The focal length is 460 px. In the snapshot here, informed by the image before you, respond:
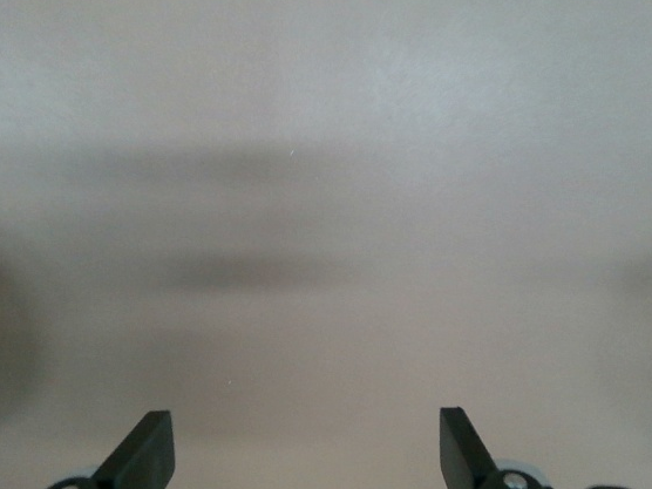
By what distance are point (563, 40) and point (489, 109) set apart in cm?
8.1

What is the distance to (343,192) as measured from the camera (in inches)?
16.43

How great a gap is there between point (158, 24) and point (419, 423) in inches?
17.98

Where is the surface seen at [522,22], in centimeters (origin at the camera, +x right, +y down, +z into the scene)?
(16.5, -18.6, 37.5)

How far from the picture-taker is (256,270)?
43.9 centimetres

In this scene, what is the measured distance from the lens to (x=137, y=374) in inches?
18.60

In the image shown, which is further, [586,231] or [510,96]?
[586,231]

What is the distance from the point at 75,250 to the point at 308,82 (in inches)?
10.73

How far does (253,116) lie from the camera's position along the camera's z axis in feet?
1.321

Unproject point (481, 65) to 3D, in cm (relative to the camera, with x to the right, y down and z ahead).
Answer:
(13.3, -15.4, 38.4)

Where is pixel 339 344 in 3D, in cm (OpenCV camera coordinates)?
(1.4, 10.0, 45.6)

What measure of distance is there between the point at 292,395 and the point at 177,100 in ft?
1.013

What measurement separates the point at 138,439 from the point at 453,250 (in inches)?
13.73

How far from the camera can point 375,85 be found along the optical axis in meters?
0.392

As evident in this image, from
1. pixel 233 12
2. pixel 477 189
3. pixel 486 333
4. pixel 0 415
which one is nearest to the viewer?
pixel 233 12

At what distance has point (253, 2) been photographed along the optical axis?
1.243 ft

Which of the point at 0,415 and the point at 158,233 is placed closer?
the point at 158,233

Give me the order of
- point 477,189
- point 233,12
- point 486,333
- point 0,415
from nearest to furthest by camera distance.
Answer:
point 233,12 → point 477,189 → point 486,333 → point 0,415

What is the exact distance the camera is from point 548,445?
1.574ft

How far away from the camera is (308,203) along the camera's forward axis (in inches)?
16.58

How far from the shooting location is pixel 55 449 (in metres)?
0.500

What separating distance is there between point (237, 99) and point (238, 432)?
0.341 meters

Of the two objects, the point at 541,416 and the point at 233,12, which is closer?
the point at 233,12
